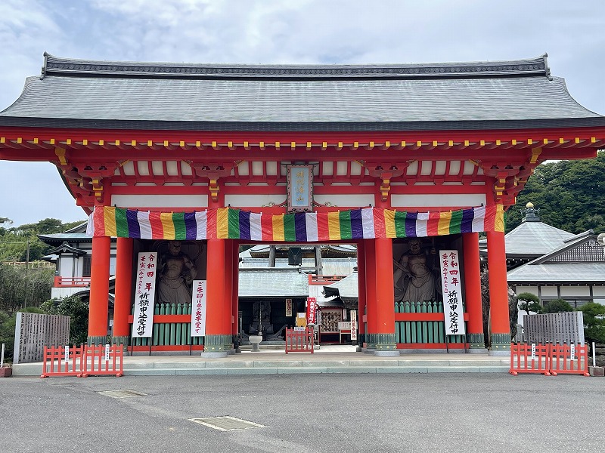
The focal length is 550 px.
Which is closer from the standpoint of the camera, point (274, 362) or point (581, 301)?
point (274, 362)

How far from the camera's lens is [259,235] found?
1288cm

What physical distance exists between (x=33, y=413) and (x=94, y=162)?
23.7ft

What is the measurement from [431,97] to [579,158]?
4.11m

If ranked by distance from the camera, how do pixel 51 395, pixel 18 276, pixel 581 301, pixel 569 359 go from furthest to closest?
1. pixel 18 276
2. pixel 581 301
3. pixel 569 359
4. pixel 51 395

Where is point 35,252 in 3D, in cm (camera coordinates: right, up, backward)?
(-3243, -316, -6625)

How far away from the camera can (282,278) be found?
33.8 meters

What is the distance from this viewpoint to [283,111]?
1355 centimetres

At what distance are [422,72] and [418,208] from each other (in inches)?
209

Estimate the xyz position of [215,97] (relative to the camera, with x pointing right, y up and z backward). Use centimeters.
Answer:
(-237, 350, -1484)

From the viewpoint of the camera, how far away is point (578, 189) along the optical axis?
51938 mm

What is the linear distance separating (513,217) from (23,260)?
183 feet

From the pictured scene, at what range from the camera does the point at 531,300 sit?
721 inches

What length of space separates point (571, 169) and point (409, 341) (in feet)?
154

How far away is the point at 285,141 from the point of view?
1194 cm

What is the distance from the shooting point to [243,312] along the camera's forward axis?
104 ft

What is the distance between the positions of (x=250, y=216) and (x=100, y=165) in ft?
12.2

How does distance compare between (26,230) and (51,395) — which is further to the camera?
(26,230)

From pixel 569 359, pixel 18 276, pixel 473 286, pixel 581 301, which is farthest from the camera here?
pixel 18 276

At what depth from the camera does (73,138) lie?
11617 mm

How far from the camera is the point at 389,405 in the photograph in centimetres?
714

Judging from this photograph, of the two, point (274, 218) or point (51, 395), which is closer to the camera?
point (51, 395)

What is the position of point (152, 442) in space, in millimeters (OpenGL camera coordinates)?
(-1445, -2078, -5258)
